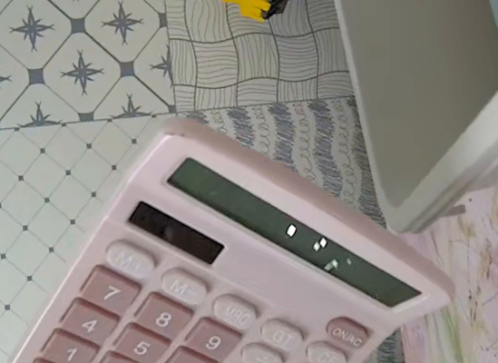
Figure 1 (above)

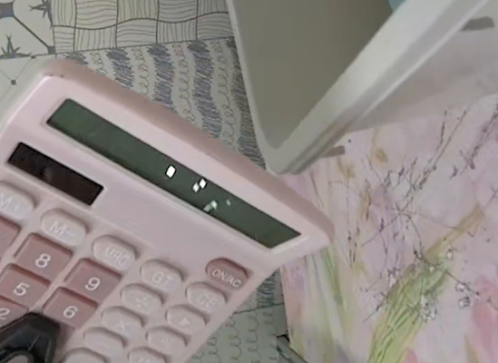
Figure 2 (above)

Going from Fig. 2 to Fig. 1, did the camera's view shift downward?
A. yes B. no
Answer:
B
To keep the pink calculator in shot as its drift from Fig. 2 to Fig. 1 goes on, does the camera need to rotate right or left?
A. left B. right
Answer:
B
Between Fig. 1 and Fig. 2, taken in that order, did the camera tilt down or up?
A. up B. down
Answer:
B
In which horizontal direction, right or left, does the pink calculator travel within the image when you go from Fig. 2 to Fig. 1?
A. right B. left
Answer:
A
